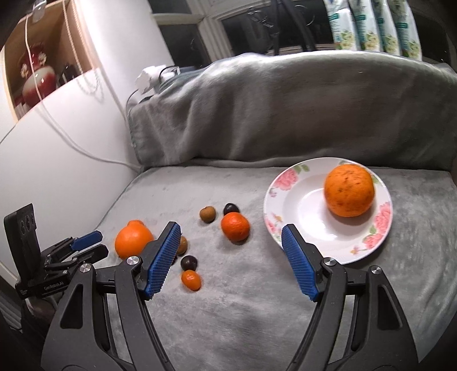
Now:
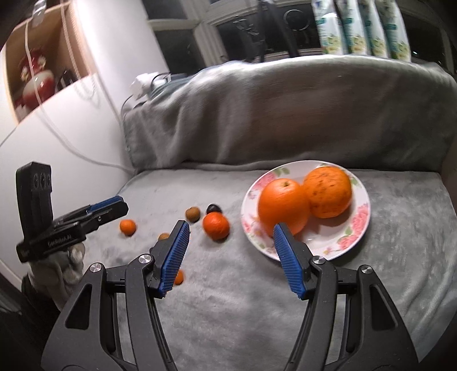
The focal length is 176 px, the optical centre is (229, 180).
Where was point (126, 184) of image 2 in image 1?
[131, 182]
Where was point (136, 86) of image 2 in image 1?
[143, 79]
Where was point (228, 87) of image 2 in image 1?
[246, 80]
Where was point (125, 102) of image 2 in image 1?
[130, 97]
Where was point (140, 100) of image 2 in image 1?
[146, 94]
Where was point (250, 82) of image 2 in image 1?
[270, 74]
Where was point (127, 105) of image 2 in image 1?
[133, 100]
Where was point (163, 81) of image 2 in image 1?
[172, 74]
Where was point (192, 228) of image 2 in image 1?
[207, 229]
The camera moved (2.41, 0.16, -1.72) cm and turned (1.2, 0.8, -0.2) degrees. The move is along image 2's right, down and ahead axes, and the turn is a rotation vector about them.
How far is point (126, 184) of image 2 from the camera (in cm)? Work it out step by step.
In image 1: (131, 182)
Lens distortion: too large to triangulate
Depth by eye ~ 49.7 cm
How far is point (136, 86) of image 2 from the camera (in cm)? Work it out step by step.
In image 1: (143, 79)
Lens distortion: too large to triangulate
Depth by eye ~ 37.2 cm
